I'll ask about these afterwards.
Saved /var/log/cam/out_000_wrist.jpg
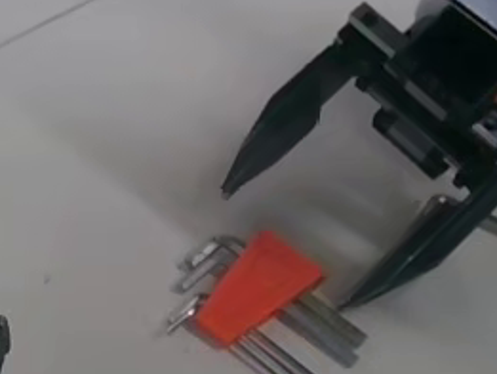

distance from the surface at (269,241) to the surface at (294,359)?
4.5 centimeters.
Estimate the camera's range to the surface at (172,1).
39.6 centimeters.
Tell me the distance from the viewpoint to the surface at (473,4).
23.9 centimeters.
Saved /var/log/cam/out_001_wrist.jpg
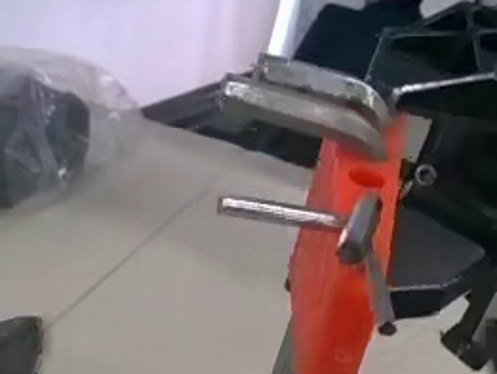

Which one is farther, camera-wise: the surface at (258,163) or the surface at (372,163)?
The surface at (258,163).
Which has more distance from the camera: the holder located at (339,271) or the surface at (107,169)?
The surface at (107,169).
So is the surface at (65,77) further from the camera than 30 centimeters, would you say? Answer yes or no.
Yes.
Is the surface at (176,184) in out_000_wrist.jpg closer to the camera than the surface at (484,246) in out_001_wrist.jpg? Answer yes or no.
No.
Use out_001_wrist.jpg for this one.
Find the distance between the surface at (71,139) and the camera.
60.1 centimeters.
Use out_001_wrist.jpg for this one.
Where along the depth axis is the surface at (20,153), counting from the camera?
52.4 centimeters.
